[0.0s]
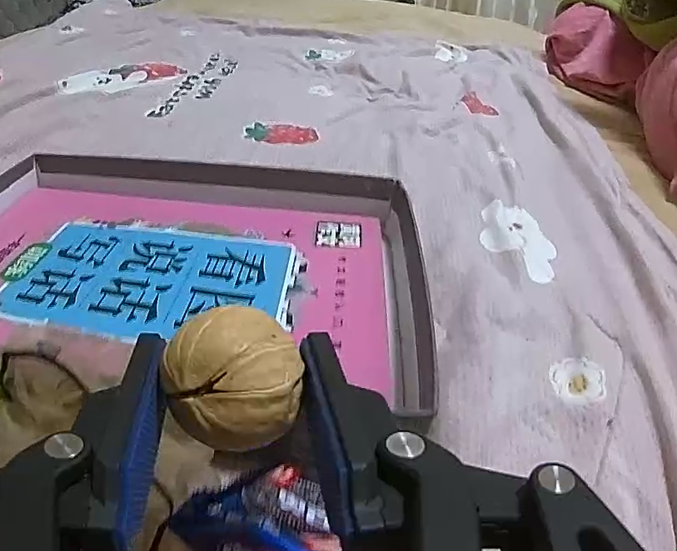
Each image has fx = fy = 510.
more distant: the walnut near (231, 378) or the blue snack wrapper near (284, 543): blue snack wrapper
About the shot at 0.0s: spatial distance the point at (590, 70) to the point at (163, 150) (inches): 30
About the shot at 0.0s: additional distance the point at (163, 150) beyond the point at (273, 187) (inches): 3
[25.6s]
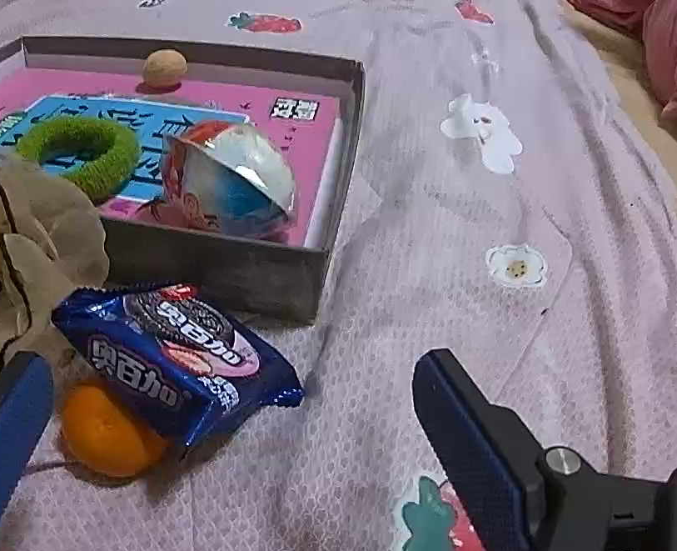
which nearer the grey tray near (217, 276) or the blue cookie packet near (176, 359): blue cookie packet
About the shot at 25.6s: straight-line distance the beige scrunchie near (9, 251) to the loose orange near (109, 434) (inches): 3
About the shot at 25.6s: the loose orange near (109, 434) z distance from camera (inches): 6
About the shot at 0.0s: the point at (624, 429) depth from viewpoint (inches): 9
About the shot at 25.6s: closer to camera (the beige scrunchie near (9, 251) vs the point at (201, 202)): beige scrunchie near (9, 251)
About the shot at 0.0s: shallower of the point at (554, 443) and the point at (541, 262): point at (554, 443)
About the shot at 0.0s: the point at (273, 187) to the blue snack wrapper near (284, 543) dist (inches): 11
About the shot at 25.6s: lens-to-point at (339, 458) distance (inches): 7
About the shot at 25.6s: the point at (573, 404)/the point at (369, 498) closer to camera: point at (369, 498)
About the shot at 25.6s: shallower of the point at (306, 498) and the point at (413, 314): point at (306, 498)
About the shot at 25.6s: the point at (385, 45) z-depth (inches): 19
